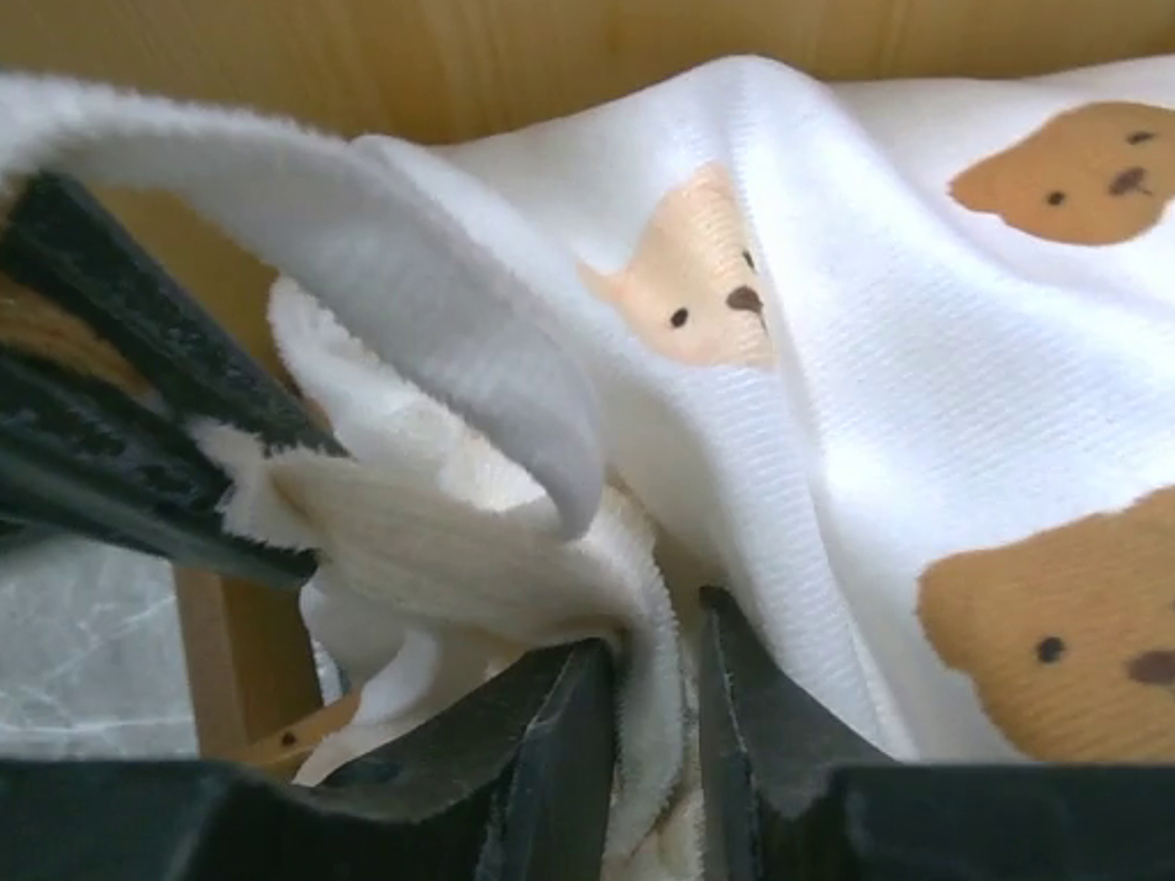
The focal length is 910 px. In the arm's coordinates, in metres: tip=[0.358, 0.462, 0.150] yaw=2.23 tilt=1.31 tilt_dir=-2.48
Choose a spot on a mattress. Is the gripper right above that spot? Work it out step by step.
Mattress: pixel (1042, 320)
Where the gripper would land: (660, 611)
Offset right in the image ≈ 0.048 m
Offset up in the image ≈ 0.021 m
Image right, in the arm's axes = (cos(yaw), sin(yaw)) = (cos(2.23), sin(2.23)) = (-0.612, 0.790)
Image up, in the arm's axes = (-sin(yaw), cos(yaw)) = (-0.790, -0.612)
Move = offset right × image right + offset up × image up = 0.048 × (-0.612, 0.790) + 0.021 × (-0.790, -0.612) = (-0.046, 0.025) m
Goal = tip + move = (0.358, 0.462) + (-0.046, 0.025) = (0.312, 0.487) m
Length of the move = √((-0.046)² + 0.025²) = 0.052 m
Lined up (within 0.02 m)? 0.052 ≥ 0.02, so no
